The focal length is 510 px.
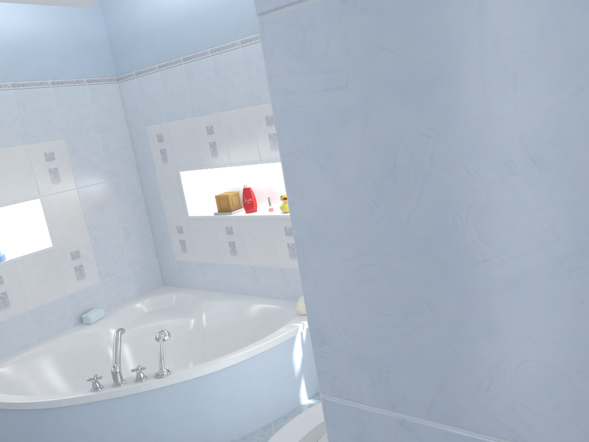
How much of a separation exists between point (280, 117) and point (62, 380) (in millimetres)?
3289

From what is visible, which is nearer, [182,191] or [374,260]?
[374,260]

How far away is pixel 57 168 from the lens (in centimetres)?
333

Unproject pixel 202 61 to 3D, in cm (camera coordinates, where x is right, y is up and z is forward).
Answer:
(-56, 98, 314)

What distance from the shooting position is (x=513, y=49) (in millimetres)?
300

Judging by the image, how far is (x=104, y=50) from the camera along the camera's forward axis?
360 centimetres

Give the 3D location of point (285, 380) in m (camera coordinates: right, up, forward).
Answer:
(-0.05, -0.87, 2.78)

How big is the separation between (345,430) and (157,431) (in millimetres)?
2341

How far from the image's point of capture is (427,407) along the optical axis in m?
0.40

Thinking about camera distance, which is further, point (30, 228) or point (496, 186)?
point (30, 228)

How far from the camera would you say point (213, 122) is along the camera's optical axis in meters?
3.22

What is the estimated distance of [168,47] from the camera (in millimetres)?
3281

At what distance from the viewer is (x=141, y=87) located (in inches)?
139

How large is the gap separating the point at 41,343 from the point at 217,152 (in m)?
1.63

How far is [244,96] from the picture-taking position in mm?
3011

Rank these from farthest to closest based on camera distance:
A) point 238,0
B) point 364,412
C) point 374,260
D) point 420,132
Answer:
point 238,0 > point 364,412 > point 374,260 > point 420,132

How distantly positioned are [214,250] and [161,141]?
2.78 ft

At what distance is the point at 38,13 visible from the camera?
3237mm

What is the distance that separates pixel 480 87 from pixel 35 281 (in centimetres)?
342

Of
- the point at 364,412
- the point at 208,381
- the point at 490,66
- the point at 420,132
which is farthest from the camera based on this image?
the point at 208,381

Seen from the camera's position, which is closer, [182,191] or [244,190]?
[244,190]

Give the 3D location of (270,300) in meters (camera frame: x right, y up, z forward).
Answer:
(-0.16, -0.51, 3.29)

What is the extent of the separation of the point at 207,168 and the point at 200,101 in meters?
0.43
